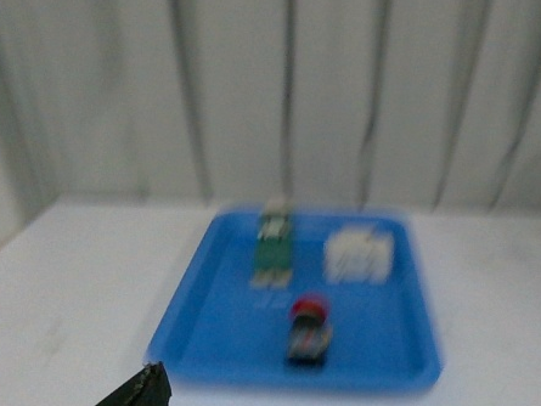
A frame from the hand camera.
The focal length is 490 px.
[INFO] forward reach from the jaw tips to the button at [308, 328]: 28.9 cm.
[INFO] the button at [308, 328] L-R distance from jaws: 1.2 cm left.
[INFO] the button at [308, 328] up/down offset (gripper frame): 20.8 cm down.
